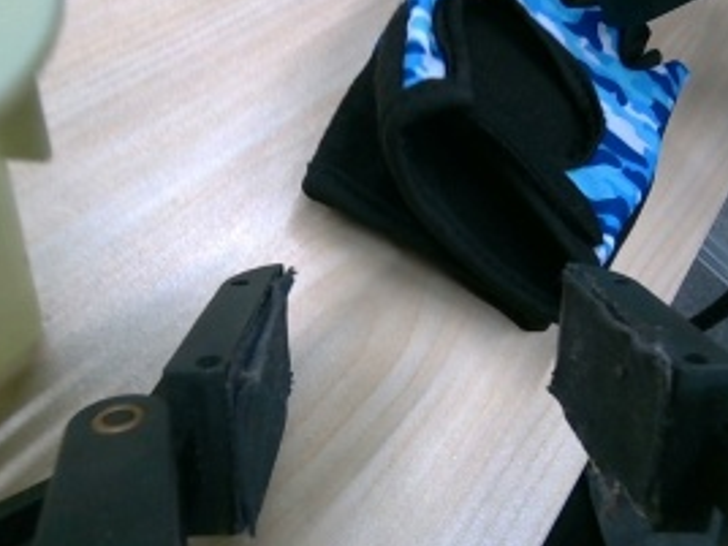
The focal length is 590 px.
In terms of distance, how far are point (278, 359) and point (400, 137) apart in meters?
0.061

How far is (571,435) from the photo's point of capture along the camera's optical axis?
139 mm

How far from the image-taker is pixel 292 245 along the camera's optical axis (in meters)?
0.136

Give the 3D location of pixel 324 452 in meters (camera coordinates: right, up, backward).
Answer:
(-0.008, -0.036, -0.119)

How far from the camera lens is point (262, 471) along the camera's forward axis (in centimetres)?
8.3

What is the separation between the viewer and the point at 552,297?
0.143m

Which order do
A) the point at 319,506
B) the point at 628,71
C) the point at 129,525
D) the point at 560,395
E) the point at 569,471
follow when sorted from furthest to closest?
the point at 628,71, the point at 569,471, the point at 319,506, the point at 560,395, the point at 129,525

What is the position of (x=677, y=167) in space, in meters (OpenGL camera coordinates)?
(0.107, 0.036, -0.197)

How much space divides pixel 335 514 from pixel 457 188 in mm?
77

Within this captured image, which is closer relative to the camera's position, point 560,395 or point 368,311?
point 560,395

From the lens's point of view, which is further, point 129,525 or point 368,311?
point 368,311

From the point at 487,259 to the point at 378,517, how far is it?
6.2cm

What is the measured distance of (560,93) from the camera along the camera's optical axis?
0.155m

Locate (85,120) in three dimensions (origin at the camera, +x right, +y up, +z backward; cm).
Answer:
(-6.2, 3.4, -13.2)

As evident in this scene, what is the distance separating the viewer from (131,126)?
0.136 meters

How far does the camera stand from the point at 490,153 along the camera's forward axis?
13.7cm

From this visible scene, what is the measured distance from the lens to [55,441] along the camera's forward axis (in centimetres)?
10.4

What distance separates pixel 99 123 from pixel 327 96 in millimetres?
58

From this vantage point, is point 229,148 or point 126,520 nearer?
point 126,520

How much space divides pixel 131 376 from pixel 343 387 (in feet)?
0.138

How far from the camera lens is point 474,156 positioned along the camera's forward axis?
140mm

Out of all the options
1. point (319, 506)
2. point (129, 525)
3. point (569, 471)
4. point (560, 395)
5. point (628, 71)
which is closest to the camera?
point (129, 525)

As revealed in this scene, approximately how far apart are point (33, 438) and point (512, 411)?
0.097 metres
